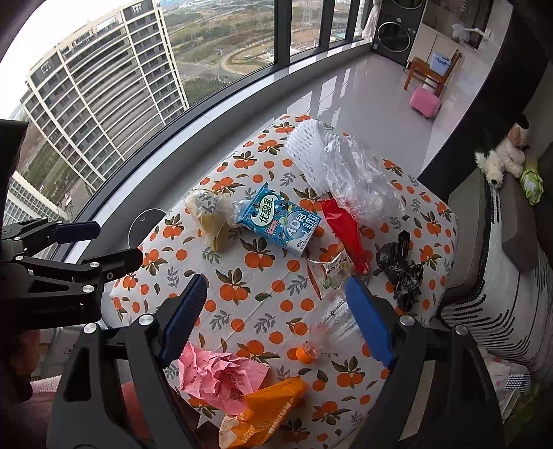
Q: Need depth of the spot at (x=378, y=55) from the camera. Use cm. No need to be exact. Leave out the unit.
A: 225
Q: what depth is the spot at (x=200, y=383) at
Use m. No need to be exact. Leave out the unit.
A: 0.20
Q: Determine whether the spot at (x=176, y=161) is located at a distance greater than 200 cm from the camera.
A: no
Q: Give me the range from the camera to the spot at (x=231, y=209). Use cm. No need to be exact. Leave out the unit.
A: 33
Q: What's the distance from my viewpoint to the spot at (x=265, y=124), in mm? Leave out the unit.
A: 1388
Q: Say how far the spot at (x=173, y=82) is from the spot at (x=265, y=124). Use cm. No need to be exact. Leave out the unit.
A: 72
